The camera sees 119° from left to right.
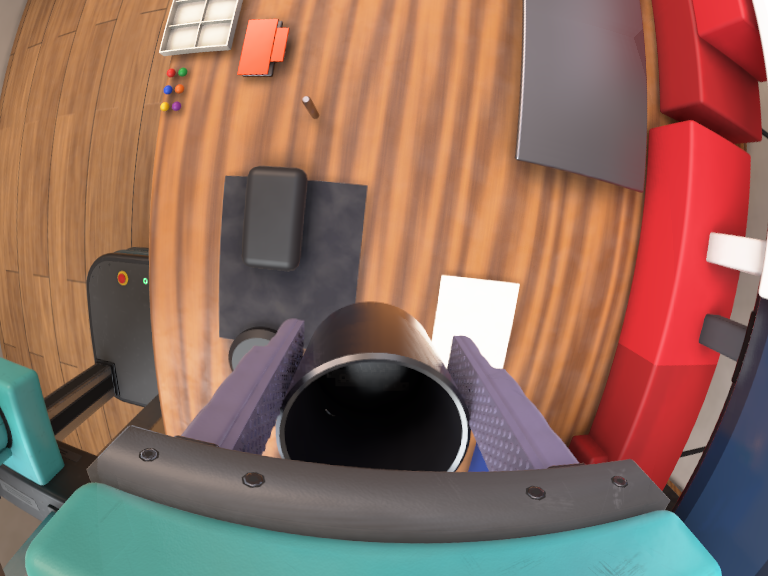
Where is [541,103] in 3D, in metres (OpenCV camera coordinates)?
(0.234, -0.274, 0.467)

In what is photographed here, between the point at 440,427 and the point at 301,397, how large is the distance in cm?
7.8

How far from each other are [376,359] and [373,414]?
0.385 feet

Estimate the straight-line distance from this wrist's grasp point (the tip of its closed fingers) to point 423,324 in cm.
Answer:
37.7

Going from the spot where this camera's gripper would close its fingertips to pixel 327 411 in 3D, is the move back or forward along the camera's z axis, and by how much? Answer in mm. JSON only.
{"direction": "forward", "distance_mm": 20}

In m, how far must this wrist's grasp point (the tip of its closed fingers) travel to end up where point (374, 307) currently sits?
0.025

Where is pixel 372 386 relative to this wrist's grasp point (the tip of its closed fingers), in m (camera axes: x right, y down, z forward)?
(-0.004, 0.032, 0.037)

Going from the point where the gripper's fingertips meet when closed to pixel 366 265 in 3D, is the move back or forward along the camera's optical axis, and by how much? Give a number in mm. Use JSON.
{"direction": "forward", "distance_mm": 347}

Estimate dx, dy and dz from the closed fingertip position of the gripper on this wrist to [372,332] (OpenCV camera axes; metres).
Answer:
(-0.002, -0.013, -0.036)

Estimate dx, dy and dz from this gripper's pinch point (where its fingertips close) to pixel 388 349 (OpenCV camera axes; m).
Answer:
(0.006, -0.009, -0.056)

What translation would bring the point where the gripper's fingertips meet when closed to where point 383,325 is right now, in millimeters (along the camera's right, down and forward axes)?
(4, -15, -23)

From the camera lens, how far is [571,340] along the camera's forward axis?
59.3 centimetres

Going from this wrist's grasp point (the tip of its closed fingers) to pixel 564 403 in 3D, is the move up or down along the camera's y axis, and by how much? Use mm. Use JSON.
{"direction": "down", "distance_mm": 185}

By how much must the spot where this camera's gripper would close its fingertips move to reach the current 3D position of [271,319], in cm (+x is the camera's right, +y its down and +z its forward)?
(-17.2, 1.6, 35.3)

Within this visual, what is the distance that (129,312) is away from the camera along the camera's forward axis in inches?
40.62

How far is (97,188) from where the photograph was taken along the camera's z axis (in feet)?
3.899

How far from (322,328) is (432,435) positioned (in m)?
0.087

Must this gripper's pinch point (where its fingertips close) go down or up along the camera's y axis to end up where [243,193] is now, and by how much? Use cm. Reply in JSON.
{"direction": "up", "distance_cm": 17.6}

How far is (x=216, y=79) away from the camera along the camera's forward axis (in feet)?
1.575

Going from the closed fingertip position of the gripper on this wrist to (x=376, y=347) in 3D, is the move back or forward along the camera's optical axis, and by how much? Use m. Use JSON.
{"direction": "back", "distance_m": 0.055}
